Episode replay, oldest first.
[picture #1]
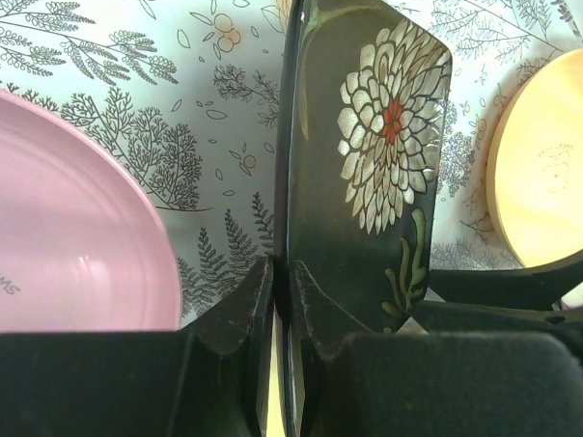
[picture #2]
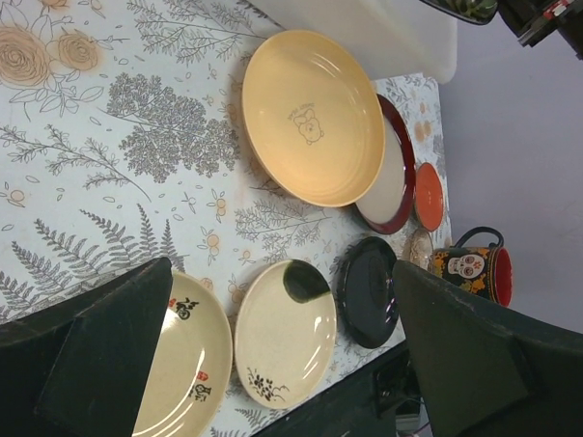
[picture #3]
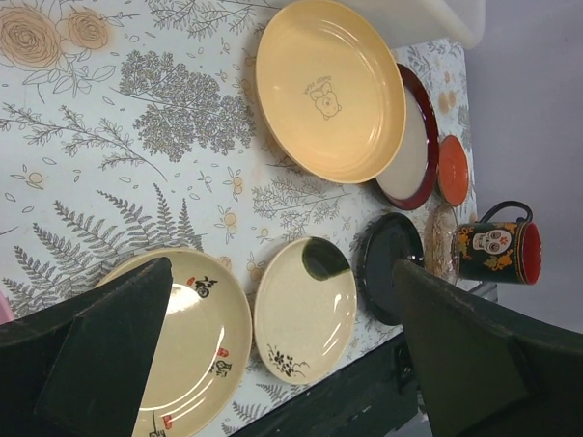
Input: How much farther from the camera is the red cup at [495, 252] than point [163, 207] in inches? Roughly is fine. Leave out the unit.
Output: 12
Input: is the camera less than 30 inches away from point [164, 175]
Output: yes
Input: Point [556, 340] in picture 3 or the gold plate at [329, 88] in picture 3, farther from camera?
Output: gold plate at [329, 88] in picture 3
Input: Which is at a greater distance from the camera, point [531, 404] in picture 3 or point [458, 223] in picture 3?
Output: point [458, 223] in picture 3
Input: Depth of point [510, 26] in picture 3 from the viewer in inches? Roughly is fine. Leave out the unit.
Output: 28
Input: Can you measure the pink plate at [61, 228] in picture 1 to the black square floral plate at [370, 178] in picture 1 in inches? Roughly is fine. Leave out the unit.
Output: 7
